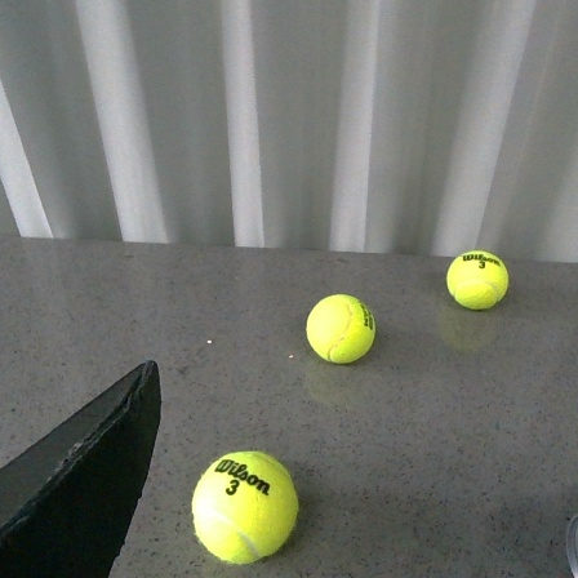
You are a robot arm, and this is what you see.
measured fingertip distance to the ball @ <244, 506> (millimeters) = 248
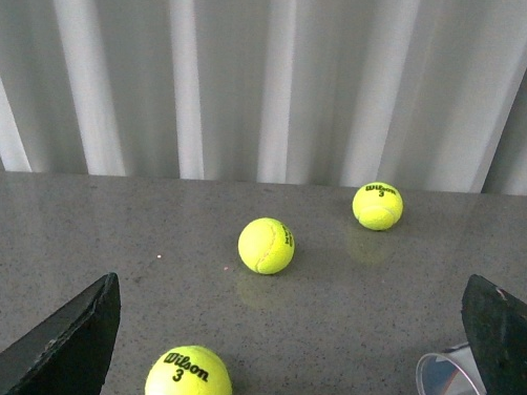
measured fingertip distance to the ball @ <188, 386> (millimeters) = 248
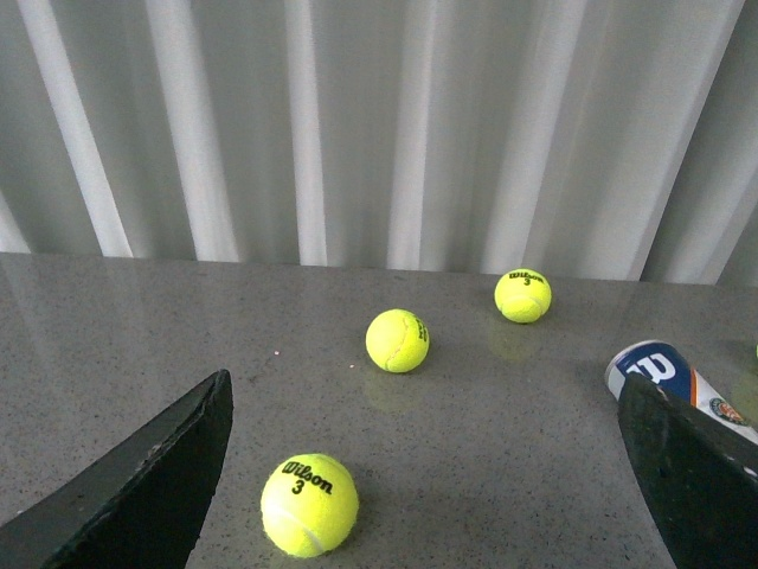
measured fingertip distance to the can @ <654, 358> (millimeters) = 395
